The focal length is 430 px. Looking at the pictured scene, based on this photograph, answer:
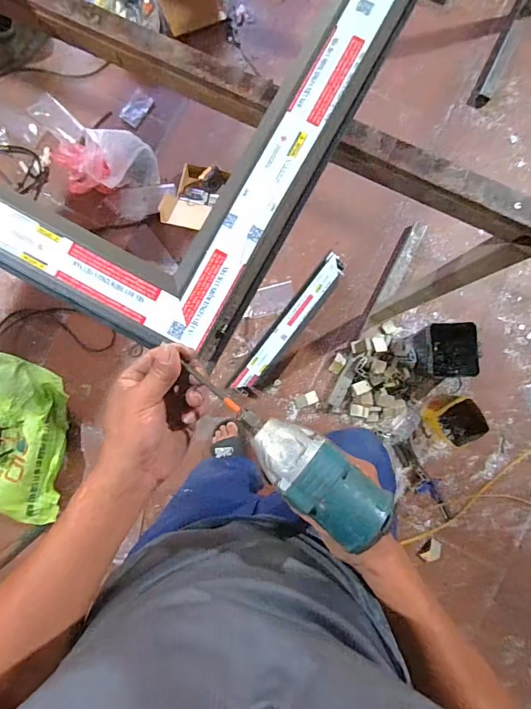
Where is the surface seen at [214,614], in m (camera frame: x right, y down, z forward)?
(-0.035, 0.180, 0.295)

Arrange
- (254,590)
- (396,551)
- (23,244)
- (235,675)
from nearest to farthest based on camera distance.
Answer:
(235,675) < (254,590) < (396,551) < (23,244)

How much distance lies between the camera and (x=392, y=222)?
4.476 ft

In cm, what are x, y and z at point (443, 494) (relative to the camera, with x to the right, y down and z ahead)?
(56.3, 44.3, 135.2)

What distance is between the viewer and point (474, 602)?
1.346 m

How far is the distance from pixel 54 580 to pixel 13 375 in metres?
1.124

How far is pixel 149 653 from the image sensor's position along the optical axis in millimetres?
265

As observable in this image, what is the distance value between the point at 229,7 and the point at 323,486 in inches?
65.99

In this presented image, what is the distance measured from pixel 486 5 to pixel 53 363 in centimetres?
184.8

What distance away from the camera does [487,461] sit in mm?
1358

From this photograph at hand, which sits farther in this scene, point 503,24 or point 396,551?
point 503,24

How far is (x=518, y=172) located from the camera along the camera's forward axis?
139.7 cm

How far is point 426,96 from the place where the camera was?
4.453 ft

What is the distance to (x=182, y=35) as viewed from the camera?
142.7 centimetres

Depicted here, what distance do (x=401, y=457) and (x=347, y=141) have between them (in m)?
1.060

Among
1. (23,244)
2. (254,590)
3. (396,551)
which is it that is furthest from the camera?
(23,244)

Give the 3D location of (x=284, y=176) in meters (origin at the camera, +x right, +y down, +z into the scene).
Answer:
(0.023, -0.208, 0.500)

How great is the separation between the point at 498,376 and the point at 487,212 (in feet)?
3.238

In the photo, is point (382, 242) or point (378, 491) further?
point (382, 242)

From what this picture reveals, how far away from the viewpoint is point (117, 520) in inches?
14.53

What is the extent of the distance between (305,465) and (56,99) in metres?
1.604

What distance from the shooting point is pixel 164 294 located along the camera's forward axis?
19.48 inches

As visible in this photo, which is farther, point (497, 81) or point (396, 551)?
point (497, 81)
